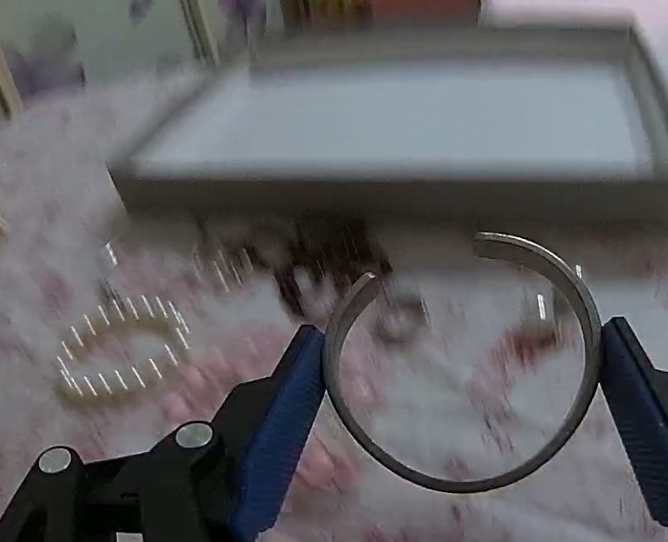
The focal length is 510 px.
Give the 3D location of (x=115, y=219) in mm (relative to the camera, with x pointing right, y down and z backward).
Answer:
(-150, -29, -327)

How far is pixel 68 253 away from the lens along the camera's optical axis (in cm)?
31.2

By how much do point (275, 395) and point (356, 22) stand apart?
7.203 feet

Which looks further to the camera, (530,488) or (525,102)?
(525,102)

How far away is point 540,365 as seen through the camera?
176 mm

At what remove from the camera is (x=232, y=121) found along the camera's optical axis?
0.39 m

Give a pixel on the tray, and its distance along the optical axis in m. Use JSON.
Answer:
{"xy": [665, 126], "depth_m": 0.225}

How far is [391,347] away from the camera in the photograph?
7.91 inches

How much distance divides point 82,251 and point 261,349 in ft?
0.55

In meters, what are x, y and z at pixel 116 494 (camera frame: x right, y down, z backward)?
(-0.037, 0.036, -0.073)

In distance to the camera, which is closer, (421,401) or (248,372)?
(421,401)

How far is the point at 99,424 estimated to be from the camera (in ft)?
0.69

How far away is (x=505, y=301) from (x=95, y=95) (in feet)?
1.81

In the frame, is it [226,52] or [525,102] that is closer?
[525,102]

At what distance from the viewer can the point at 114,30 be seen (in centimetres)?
123.9

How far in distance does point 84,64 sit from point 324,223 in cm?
121.6

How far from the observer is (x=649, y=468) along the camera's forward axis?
0.07m

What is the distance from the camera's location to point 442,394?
0.18m

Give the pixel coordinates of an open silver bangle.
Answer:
[582,318]
